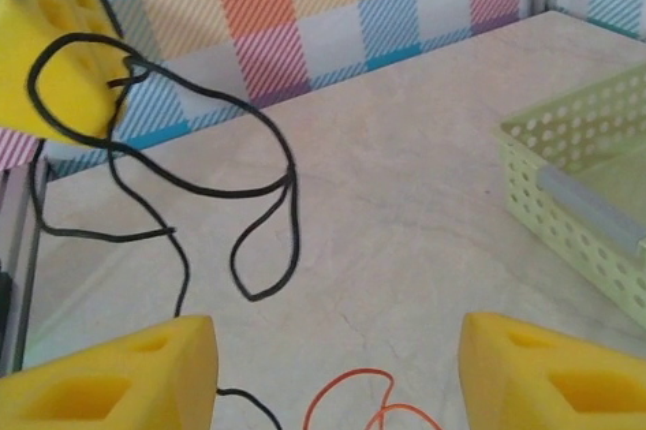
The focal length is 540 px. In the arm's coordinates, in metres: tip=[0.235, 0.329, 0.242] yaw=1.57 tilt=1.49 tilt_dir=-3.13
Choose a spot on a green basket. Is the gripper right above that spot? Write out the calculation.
Green basket: pixel (639, 171)
Spot straight below the gripper: below the picture
Offset right in the picture ~ 0.227 m
Offset up in the picture ~ 0.307 m
Picture right, in the arm's axes = (cos(yaw), sin(yaw)) = (cos(1.57), sin(1.57)) = (0.001, 1.000)
Picture up, in the arm's axes = (-sin(yaw), cos(yaw)) = (-1.000, 0.001)
Move = offset right * picture right + offset up * picture up = 0.227 * (0.001, 1.000) + 0.307 * (-1.000, 0.001) = (-0.307, 0.227) m
Target = tip + move = (0.235, 0.329) + (-0.307, 0.227) = (-0.072, 0.556) m
Length of the move = sqrt((-0.307)**2 + 0.227**2) = 0.382 m
Lined up (within 0.02 m)? 0.382 >= 0.02, so no
